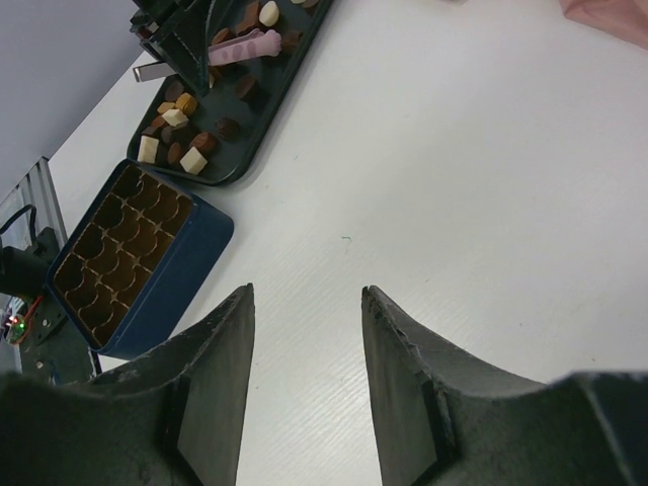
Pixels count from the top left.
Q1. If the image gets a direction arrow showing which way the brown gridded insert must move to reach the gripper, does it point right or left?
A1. right

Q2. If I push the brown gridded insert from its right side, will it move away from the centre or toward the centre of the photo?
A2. away from the centre

